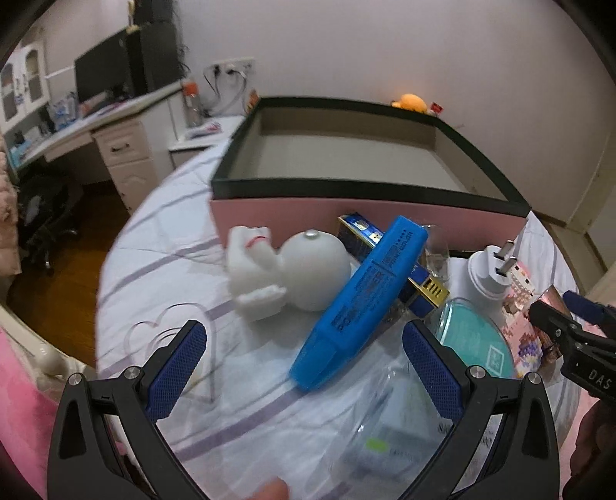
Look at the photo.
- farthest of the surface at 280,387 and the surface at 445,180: the surface at 445,180
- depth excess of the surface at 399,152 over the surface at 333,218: 0.13 m
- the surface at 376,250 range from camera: 0.11 m
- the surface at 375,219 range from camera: 0.17 m
